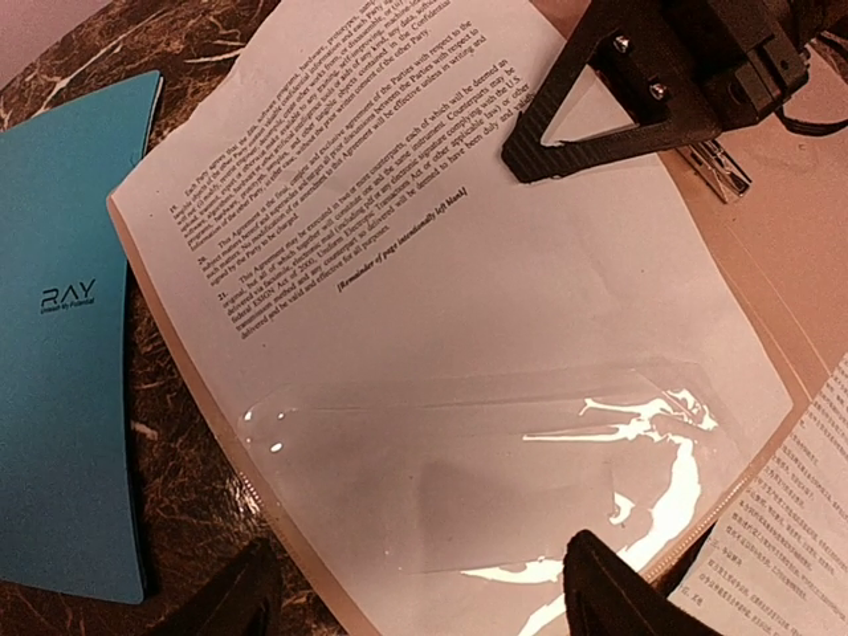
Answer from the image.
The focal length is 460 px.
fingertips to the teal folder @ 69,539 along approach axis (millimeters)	38
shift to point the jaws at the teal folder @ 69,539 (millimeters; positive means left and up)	(170, -75)
